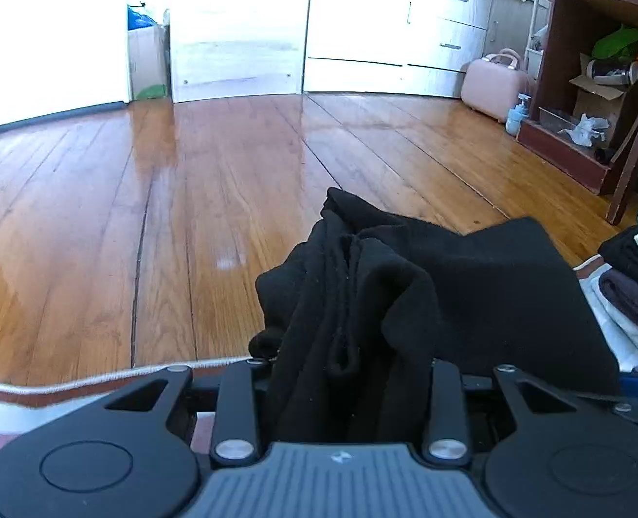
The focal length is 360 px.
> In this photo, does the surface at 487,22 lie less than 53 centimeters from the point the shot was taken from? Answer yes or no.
no
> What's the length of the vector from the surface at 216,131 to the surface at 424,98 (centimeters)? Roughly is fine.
It's about 83 centimeters.
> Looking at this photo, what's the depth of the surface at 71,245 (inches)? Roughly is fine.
18 inches or so.
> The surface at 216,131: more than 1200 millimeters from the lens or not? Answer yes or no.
no
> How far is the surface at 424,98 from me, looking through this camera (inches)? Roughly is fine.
Around 49 inches.
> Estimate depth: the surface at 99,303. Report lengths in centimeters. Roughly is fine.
It's about 38 centimeters away.
